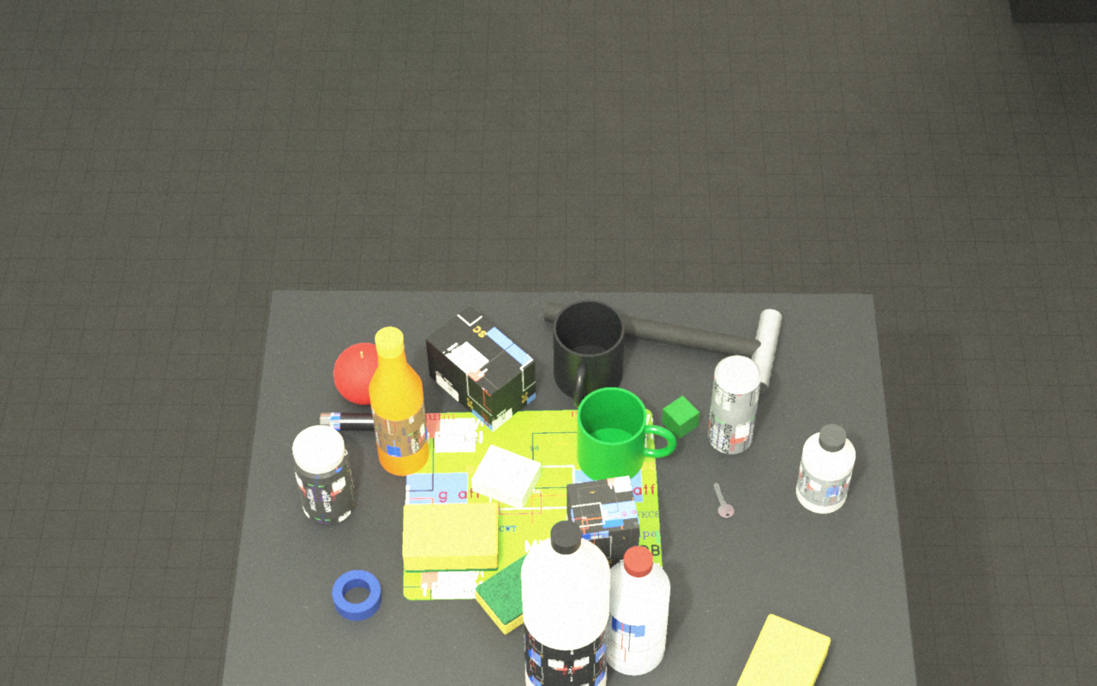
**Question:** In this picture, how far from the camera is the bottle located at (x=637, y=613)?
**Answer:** 1.94m

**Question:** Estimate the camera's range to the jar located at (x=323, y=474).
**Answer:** 2.08m

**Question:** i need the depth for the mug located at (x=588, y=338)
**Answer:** 2.30m

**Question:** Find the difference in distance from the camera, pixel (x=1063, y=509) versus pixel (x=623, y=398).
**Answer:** 0.96m

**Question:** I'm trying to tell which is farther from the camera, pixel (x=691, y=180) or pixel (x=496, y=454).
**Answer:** pixel (x=691, y=180)

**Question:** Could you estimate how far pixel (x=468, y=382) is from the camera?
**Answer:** 2.20m

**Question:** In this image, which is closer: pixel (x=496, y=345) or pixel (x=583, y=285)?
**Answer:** pixel (x=496, y=345)

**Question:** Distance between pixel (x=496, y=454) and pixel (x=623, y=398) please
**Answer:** 0.16m

